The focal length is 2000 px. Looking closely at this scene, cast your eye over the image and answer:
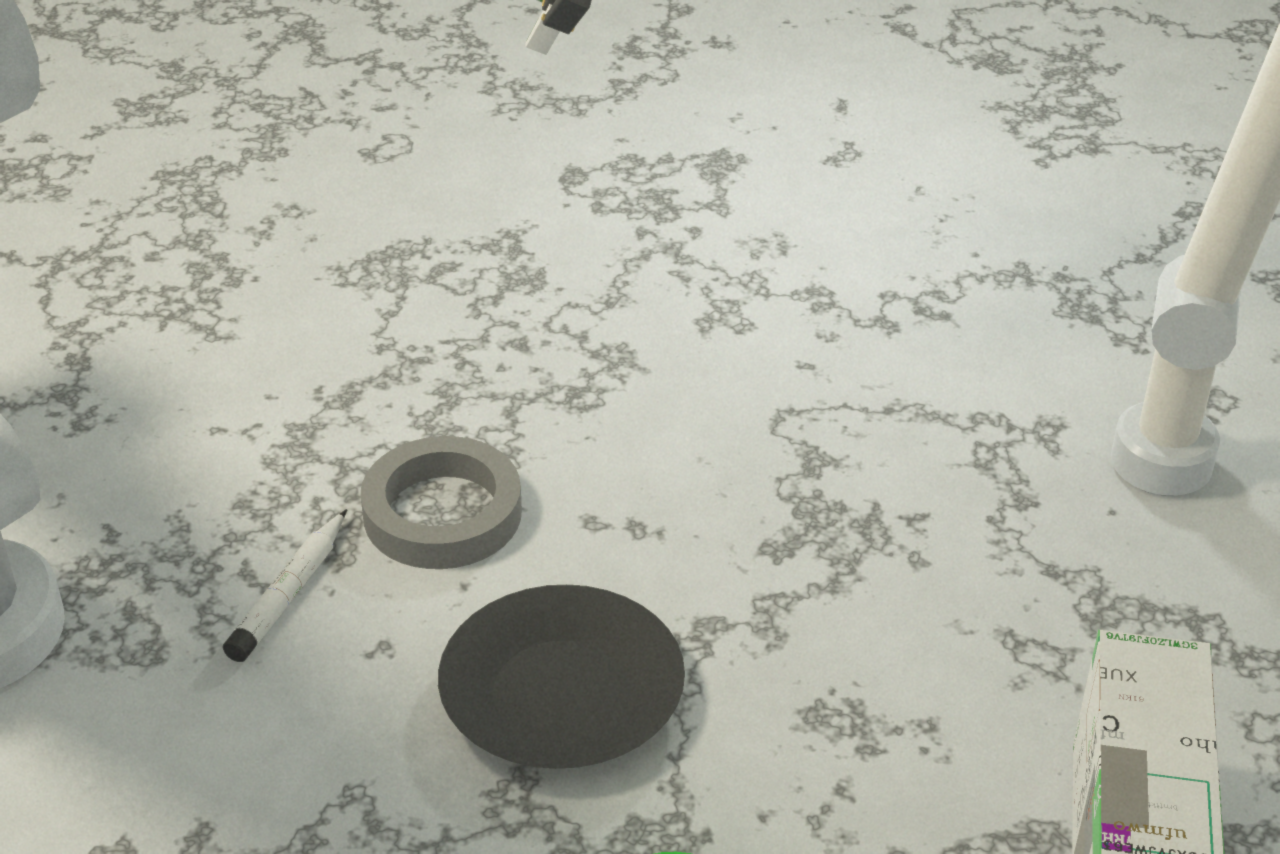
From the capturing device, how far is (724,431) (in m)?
1.46

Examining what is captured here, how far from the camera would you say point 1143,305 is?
5.156 feet

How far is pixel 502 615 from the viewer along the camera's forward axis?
50.79 inches

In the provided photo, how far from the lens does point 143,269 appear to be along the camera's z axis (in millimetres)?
1604

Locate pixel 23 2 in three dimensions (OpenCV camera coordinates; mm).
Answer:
(-597, -411, 1935)

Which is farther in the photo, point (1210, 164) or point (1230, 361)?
point (1210, 164)

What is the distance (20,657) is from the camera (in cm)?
125.7

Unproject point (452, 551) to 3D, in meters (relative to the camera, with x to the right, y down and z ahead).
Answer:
(-0.125, 0.083, 1.337)

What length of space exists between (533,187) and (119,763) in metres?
0.67

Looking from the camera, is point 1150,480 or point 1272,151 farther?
point 1150,480

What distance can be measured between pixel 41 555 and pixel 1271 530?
2.726ft

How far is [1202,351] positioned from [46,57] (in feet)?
3.63

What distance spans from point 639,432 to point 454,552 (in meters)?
0.19

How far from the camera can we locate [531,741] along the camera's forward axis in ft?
4.02

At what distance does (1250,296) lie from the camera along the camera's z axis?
1581 mm

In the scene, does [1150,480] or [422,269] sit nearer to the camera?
[1150,480]

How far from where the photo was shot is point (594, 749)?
47.68 inches
